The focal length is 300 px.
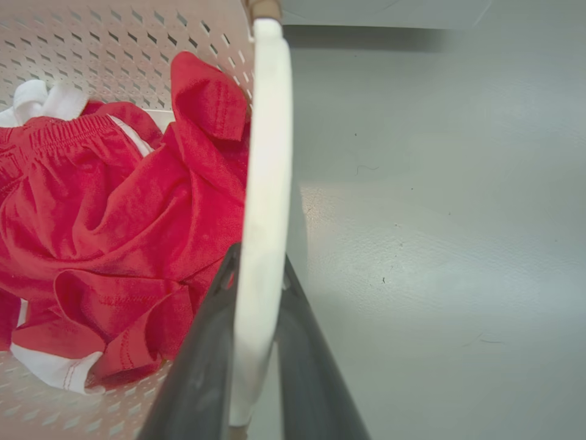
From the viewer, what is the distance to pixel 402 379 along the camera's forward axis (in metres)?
0.21

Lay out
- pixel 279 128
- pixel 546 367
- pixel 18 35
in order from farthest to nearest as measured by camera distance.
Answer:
pixel 546 367
pixel 18 35
pixel 279 128

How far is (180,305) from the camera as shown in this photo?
17.4 cm

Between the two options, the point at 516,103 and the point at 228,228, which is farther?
the point at 516,103

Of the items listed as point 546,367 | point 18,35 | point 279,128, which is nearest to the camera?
point 279,128

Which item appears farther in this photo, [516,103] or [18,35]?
[516,103]

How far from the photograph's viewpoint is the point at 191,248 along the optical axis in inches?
7.24

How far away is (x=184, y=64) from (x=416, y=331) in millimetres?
228

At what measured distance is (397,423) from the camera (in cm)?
21.0

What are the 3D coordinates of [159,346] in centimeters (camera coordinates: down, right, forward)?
(7.5, -7.9, 16.7)

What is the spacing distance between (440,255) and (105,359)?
22.9cm

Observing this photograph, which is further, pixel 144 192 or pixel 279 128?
pixel 144 192

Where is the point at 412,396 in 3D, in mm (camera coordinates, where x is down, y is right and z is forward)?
(127, 86, 213)

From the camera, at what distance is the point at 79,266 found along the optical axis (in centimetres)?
16.3

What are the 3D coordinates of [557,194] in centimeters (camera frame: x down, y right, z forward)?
(-1.8, 18.8, 22.8)

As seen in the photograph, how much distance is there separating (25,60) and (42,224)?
11.6cm

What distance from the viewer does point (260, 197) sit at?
0.07 m

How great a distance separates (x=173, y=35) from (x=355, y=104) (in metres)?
0.14

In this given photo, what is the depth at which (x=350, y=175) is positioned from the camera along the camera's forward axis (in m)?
0.24

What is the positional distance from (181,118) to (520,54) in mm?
251

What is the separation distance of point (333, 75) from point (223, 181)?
0.13 metres

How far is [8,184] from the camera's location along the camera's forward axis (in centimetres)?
19.1

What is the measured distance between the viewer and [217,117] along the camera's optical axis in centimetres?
17.7
